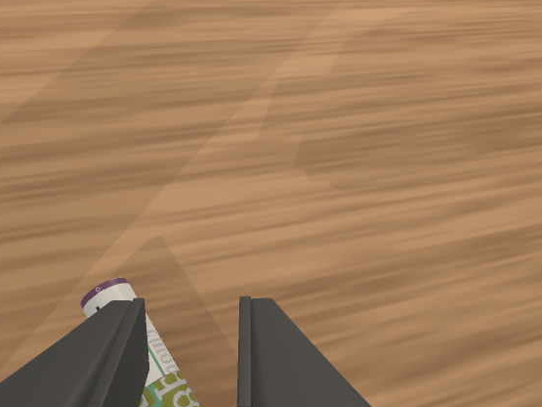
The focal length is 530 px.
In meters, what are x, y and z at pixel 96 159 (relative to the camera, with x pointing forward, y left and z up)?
(0.183, 0.060, 0.015)

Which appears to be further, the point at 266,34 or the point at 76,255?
the point at 266,34

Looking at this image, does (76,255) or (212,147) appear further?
(212,147)

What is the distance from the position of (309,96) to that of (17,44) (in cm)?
11.5

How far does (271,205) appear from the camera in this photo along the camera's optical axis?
0.619 feet

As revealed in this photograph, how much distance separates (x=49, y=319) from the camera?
0.152 metres

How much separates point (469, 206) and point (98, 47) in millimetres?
158

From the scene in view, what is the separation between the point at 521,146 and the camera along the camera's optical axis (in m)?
0.233

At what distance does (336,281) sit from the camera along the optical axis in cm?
17.9

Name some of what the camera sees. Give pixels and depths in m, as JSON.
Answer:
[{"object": "battery", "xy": [164, 379], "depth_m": 0.137}]

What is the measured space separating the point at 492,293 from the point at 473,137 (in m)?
0.072

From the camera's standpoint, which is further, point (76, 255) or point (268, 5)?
point (268, 5)

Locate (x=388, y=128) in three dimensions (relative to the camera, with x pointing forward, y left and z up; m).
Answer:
(0.221, -0.048, 0.031)

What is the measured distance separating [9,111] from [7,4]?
0.055 m

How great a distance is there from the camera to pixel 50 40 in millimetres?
206

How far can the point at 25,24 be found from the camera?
0.207m

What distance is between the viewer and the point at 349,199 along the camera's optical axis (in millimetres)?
198

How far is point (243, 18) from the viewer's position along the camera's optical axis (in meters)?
0.237
